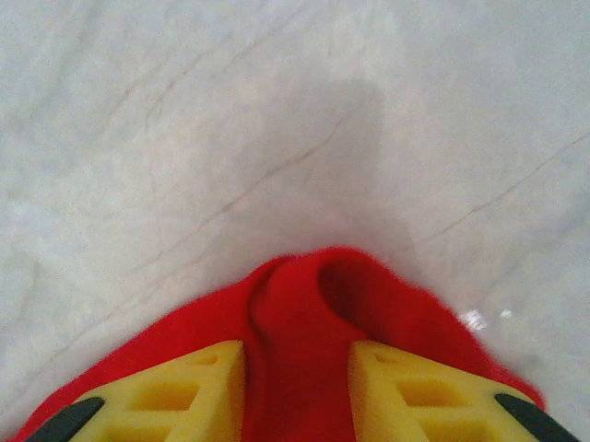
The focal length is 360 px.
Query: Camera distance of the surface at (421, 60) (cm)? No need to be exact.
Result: 8 centimetres
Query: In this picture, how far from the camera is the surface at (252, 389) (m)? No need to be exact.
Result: 0.09 metres
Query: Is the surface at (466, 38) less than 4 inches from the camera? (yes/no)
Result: yes
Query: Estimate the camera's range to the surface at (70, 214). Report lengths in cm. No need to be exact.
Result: 10 centimetres
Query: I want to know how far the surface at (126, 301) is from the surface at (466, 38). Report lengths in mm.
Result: 108 millimetres
